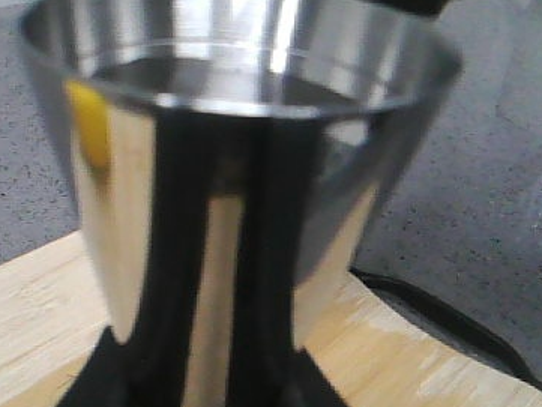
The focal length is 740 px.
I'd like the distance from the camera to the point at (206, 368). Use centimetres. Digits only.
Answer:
8.4
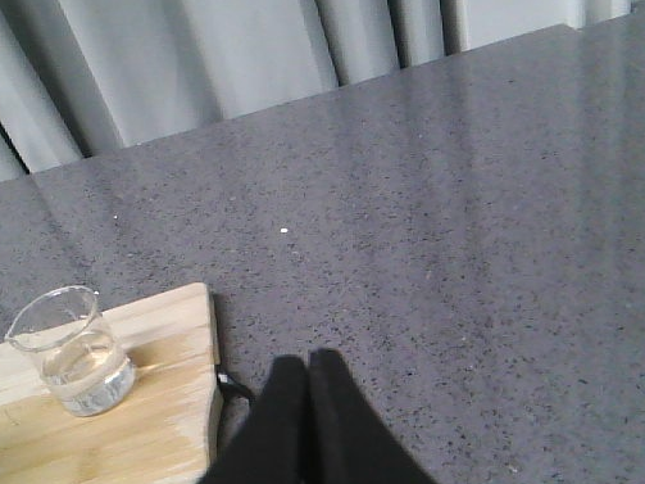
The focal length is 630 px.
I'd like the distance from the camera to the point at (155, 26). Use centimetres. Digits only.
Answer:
64.2
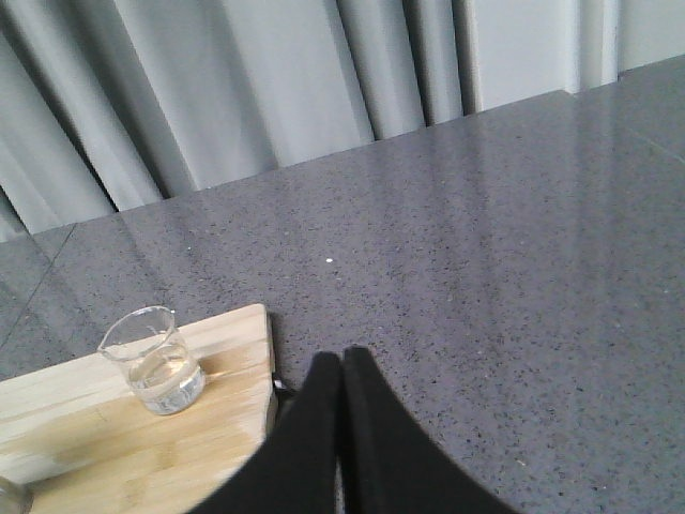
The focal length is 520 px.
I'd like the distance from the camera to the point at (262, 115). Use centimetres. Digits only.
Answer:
69.5
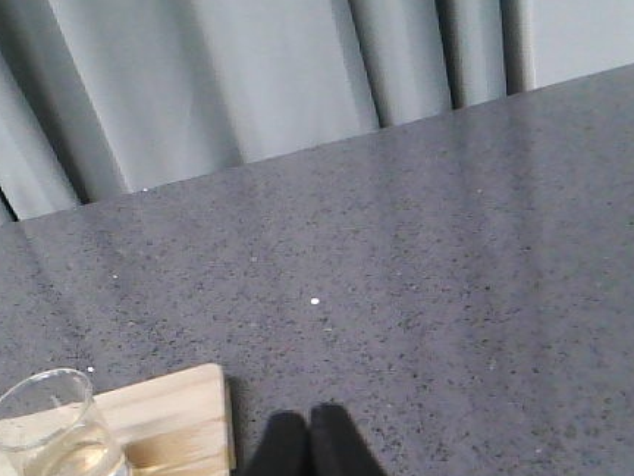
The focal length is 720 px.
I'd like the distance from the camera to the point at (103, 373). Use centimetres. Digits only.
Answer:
46.2
